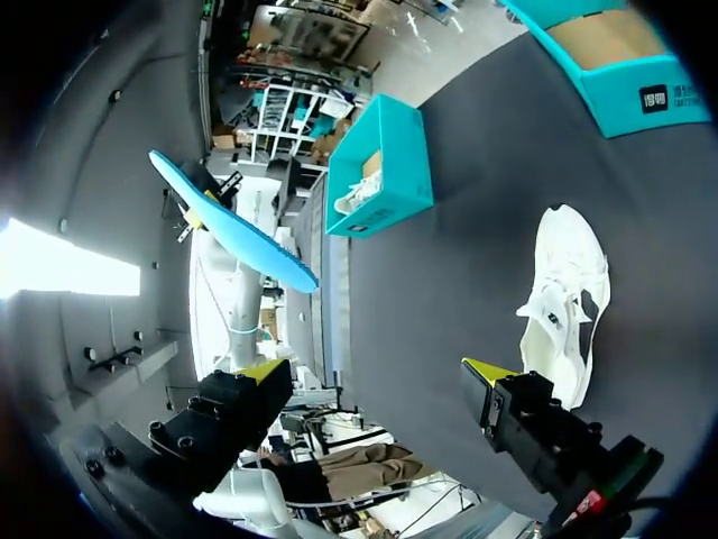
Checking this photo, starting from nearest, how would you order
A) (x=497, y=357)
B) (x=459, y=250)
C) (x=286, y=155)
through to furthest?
(x=497, y=357) < (x=459, y=250) < (x=286, y=155)

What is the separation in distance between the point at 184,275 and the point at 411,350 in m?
4.964

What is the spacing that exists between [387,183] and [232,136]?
477.8cm

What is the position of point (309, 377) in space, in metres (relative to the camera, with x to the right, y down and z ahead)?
(-0.794, 1.192, 2.517)

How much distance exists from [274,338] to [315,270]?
341.4 cm

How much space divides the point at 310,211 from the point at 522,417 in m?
1.729

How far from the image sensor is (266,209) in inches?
174.46

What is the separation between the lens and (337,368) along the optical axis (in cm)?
129.9

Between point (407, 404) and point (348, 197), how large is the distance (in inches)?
25.18

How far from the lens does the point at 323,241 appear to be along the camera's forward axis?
1342 mm

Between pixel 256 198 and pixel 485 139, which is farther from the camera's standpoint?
pixel 256 198

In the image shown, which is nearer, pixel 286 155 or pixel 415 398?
pixel 415 398

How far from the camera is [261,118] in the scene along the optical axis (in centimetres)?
275.5

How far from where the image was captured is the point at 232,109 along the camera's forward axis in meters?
2.230

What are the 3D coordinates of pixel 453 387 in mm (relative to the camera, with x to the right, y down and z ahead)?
(163, 235, 439)

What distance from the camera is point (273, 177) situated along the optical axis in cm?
410.6

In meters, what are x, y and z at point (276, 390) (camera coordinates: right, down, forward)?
(-0.045, 0.051, 0.090)

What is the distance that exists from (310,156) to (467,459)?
529.2cm

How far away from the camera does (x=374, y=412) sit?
0.736 m

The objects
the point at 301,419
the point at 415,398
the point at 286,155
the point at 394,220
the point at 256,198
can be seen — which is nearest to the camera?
the point at 415,398

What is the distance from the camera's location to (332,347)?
1.304 meters

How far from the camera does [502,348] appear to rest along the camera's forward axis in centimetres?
35.1

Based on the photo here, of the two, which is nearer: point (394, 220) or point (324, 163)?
point (394, 220)
